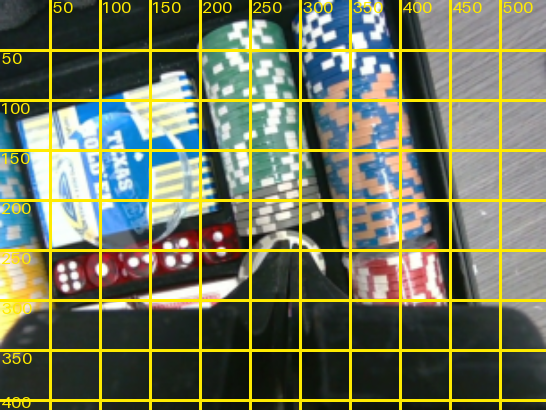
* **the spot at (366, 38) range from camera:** 141mm
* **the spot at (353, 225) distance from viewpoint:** 150mm
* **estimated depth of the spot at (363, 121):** 142mm
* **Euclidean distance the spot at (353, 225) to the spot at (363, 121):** 41mm
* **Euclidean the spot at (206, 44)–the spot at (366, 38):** 65mm
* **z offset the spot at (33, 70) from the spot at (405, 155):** 26mm
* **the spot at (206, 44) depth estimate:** 153mm
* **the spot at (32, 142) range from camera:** 187mm
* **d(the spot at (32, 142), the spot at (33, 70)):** 35mm
